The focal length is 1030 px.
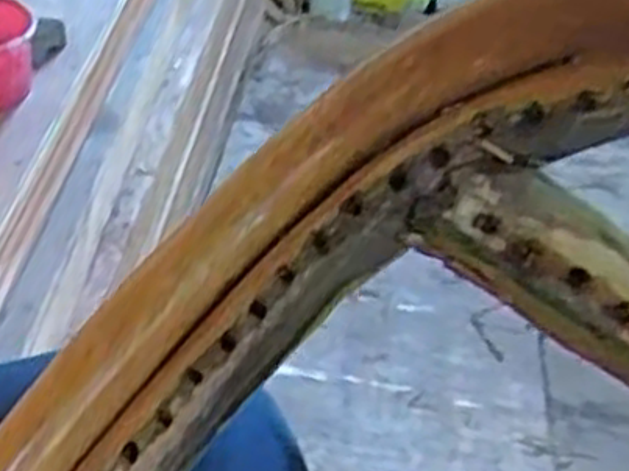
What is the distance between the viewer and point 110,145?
90.9cm

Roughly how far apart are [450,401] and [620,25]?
2.555 ft

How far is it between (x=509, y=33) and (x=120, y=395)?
0.146 meters

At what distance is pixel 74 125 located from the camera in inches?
32.80

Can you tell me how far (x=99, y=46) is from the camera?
891 mm

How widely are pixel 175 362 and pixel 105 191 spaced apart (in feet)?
2.139

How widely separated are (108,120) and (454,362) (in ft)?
1.418

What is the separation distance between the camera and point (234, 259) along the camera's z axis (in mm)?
297

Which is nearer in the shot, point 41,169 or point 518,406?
point 41,169

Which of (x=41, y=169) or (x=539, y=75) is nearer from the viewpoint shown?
(x=539, y=75)

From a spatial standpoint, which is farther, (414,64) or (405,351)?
(405,351)

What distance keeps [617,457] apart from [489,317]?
0.673 ft

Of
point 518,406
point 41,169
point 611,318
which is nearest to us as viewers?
point 611,318

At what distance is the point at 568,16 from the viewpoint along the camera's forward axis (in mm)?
280

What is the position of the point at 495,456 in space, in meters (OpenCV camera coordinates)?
(0.166, 0.204, 0.971)

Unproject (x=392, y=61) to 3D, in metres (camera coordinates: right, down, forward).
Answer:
(0.022, -0.049, 0.296)

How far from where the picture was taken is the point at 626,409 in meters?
1.049

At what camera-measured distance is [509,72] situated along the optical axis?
28.9 centimetres

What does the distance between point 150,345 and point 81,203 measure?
54.4 centimetres

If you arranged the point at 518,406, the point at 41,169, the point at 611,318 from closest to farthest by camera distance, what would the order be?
the point at 611,318, the point at 41,169, the point at 518,406

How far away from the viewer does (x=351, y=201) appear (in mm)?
291

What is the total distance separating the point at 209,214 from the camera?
303 millimetres

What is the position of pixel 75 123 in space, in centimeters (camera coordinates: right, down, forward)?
(-19.7, -9.2, 84.1)
